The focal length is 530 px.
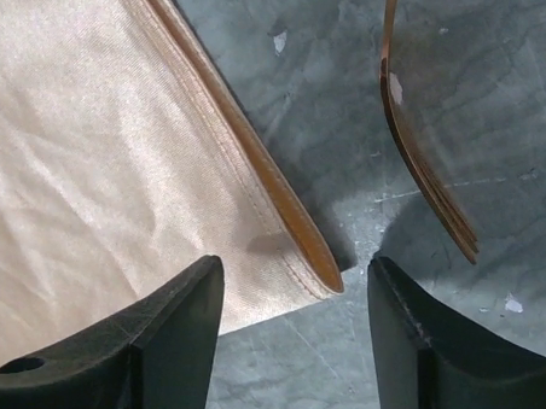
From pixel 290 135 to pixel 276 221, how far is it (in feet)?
0.087

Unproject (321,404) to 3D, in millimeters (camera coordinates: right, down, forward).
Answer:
(18, 72, 187)

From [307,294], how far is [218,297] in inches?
1.32

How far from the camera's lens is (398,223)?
14.2cm

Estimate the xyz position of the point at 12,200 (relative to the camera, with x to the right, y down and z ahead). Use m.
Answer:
(-0.098, -0.001, 0.206)

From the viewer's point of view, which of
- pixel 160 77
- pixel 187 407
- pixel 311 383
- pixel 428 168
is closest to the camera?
pixel 187 407

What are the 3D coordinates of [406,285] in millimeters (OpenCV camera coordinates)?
(29, 17, 112)

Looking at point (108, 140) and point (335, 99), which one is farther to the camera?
point (108, 140)

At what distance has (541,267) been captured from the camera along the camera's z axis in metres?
0.130

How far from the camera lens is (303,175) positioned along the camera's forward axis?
147mm

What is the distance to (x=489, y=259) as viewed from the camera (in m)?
0.135

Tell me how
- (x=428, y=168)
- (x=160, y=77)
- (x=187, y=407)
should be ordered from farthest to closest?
(x=160, y=77) → (x=428, y=168) → (x=187, y=407)

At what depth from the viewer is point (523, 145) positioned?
0.388 feet

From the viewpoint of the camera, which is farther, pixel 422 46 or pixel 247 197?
pixel 247 197

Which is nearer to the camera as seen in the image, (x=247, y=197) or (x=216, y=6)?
(x=216, y=6)

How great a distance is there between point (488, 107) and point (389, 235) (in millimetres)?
44

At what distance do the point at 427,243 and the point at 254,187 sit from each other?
2.03 inches

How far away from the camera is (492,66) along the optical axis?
0.114 meters

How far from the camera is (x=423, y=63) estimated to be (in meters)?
0.120

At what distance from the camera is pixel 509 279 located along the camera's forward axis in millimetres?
135

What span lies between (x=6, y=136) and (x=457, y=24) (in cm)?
15.6

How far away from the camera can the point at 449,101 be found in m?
0.121
